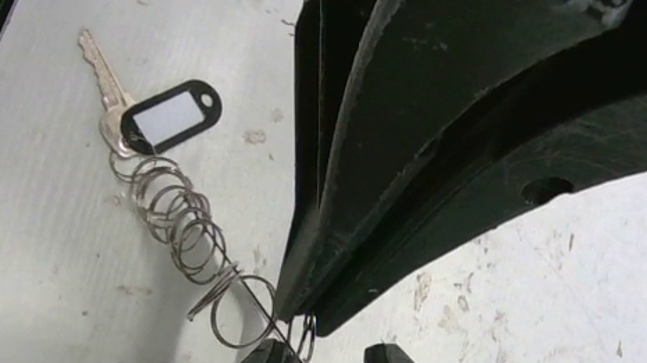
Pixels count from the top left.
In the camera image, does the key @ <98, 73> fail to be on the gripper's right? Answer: yes
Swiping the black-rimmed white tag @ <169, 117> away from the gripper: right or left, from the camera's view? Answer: left
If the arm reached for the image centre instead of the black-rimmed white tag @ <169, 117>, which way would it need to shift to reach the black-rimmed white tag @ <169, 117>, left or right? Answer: left
